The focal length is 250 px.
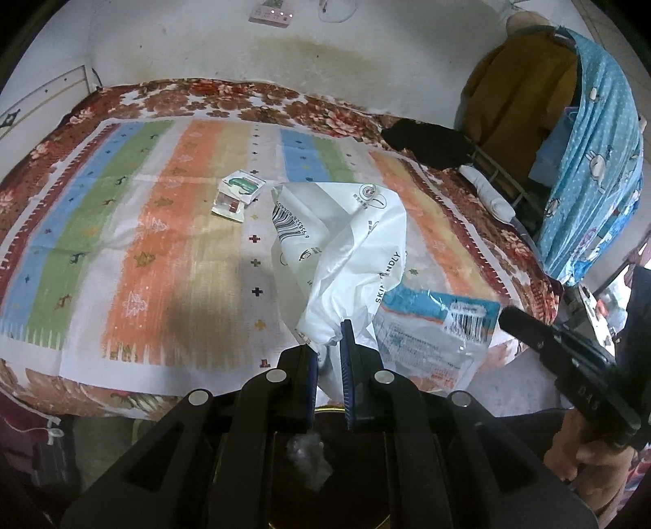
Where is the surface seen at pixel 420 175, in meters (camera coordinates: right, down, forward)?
(0.387, -0.401, 0.964)

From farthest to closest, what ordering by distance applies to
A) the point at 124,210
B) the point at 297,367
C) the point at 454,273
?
the point at 454,273
the point at 124,210
the point at 297,367

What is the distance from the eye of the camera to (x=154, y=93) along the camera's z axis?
0.676 m

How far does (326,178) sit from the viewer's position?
64.8 centimetres

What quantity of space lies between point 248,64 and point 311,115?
1.391 ft

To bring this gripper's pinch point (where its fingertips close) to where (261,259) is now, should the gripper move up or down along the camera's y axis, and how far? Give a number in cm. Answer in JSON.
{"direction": "up", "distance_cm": 5.1}

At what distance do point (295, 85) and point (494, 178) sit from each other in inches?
43.79

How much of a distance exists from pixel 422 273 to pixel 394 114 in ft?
3.600

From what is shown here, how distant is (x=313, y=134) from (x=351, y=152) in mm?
163

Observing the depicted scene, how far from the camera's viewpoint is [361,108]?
43.29 inches

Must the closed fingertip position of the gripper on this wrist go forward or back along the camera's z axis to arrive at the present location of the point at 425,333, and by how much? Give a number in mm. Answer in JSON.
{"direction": "forward", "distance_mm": 53}

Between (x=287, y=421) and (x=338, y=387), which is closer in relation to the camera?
(x=287, y=421)

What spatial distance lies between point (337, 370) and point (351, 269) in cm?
4.7

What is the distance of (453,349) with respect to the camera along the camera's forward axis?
0.572 ft

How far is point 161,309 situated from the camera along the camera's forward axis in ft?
0.952

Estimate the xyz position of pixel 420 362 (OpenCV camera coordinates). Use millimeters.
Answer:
(77, 78, 190)

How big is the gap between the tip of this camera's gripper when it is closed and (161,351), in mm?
259

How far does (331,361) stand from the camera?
4.25 inches

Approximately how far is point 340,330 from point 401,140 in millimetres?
1253

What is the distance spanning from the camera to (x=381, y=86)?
101.9 centimetres

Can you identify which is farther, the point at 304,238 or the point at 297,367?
the point at 304,238

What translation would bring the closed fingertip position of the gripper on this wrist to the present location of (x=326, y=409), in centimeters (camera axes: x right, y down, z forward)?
(-0.4, 17.2, 19.6)

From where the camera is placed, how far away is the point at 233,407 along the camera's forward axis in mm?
69

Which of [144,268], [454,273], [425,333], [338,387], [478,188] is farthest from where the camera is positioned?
[478,188]

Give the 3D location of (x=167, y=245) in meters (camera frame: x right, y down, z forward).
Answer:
(-0.273, -0.040, 0.356)

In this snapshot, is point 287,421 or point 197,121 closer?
point 287,421

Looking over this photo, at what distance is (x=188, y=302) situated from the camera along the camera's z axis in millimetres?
314
